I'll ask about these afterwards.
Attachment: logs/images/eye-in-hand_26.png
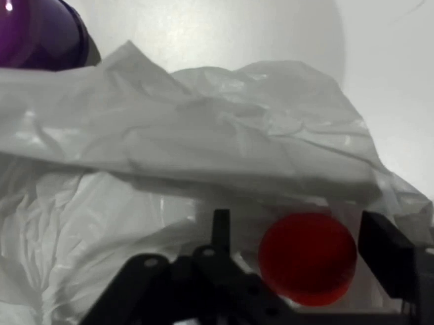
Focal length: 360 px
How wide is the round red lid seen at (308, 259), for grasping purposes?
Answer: 4.5 cm
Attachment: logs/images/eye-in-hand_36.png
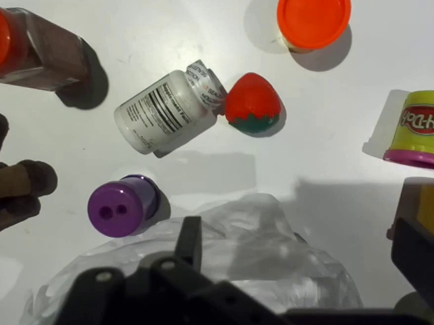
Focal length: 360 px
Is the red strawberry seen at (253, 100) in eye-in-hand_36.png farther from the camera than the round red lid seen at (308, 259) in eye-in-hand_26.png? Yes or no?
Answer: yes
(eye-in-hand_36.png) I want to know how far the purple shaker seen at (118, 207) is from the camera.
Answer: 28.5 cm
